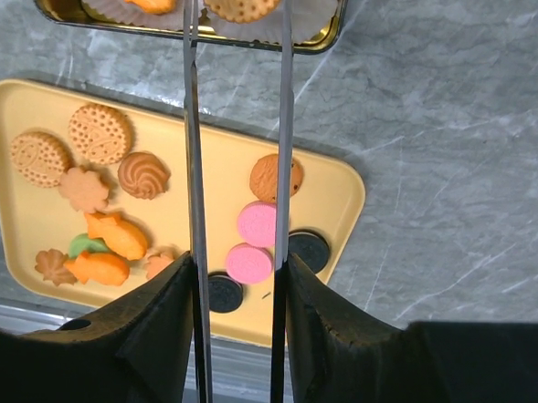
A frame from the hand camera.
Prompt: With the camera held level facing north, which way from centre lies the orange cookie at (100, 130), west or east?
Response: west

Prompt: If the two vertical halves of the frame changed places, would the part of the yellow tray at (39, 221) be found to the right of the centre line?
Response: yes

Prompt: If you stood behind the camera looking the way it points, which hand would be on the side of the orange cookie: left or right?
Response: left

